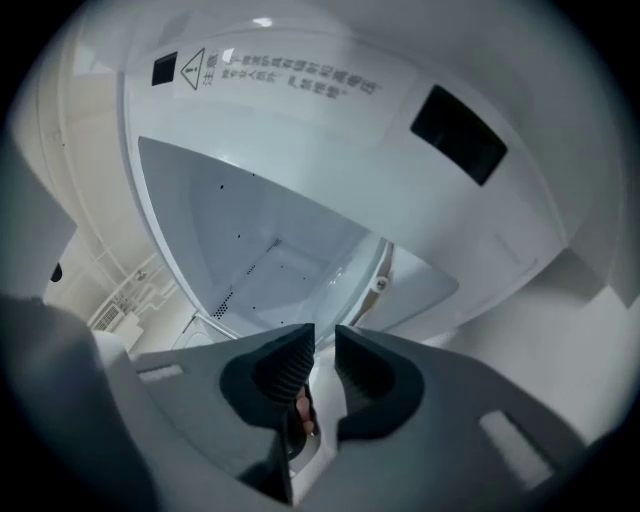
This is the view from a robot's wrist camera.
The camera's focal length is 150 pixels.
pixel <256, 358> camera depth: 6 centimeters
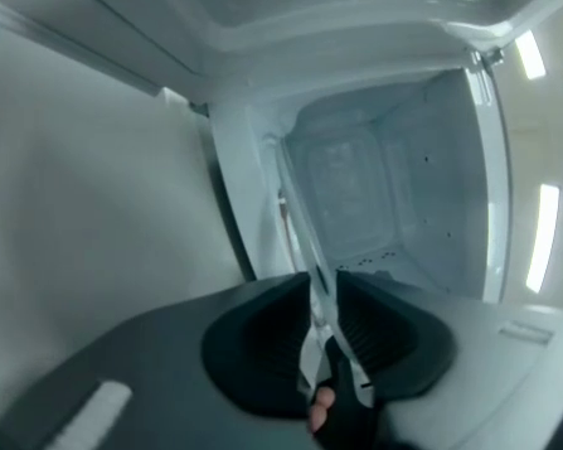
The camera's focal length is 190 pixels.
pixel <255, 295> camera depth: 9 centimeters
